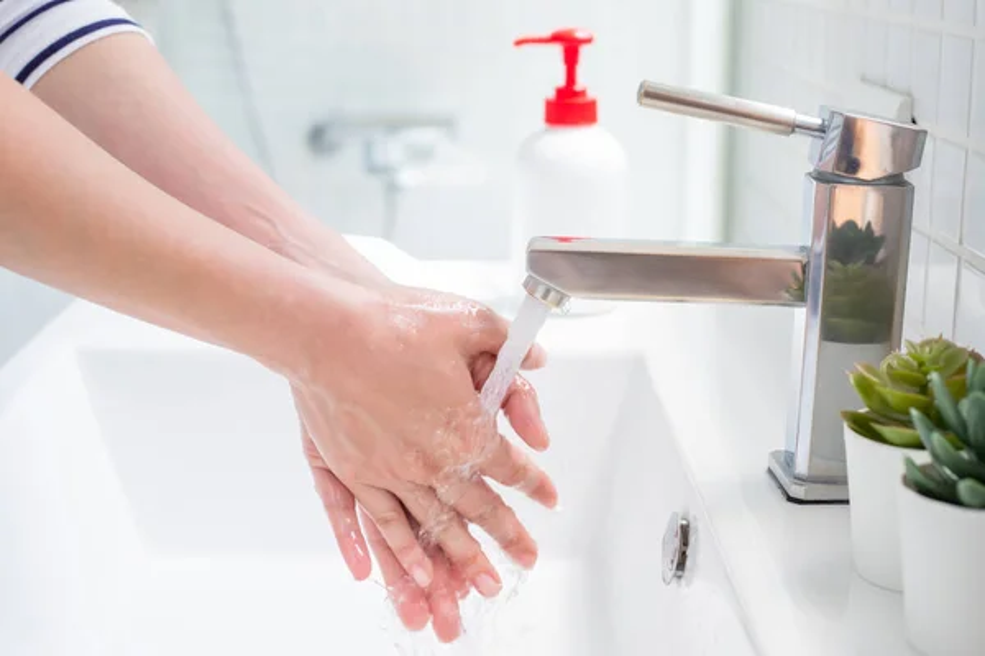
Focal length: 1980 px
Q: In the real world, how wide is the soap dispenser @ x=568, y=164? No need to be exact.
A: 7 cm
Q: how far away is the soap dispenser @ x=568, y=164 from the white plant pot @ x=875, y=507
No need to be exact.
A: 48 cm
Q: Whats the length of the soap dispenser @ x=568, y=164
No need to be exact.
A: 18 cm
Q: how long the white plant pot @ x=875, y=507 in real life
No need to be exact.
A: 6 cm
